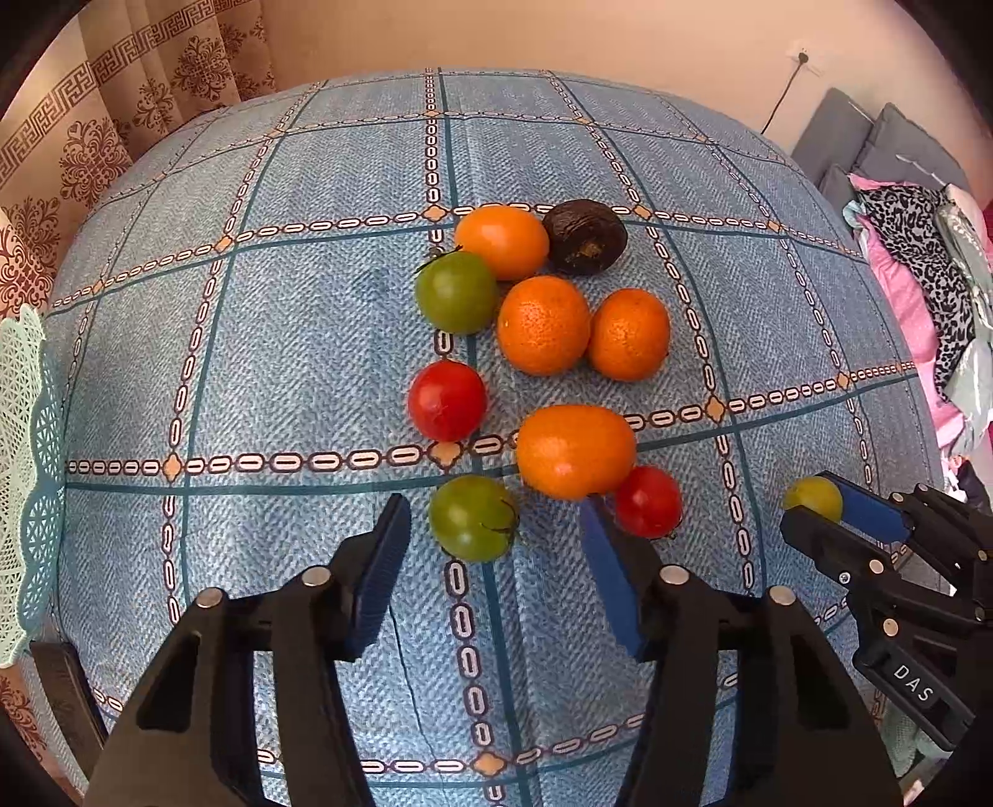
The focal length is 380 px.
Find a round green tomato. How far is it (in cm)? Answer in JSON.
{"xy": [473, 516], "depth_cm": 11.1}
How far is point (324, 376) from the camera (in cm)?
14.8
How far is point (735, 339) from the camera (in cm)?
17.7
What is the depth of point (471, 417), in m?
0.13
